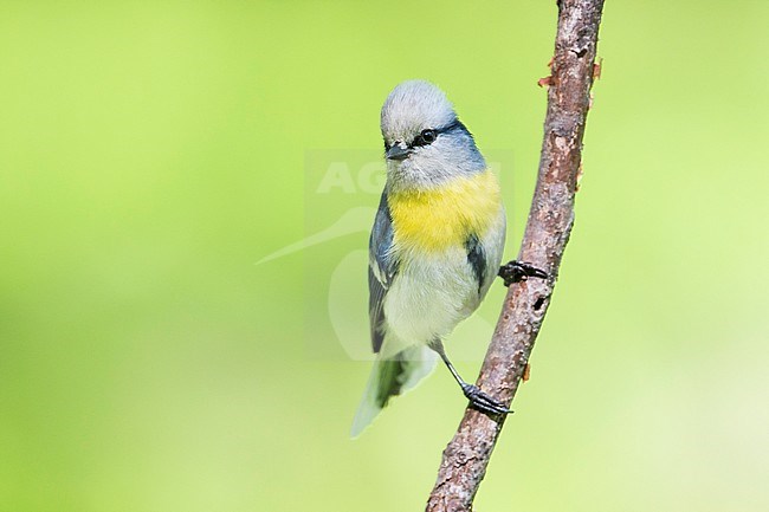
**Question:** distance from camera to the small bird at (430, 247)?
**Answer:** The depth is 0.410 m.

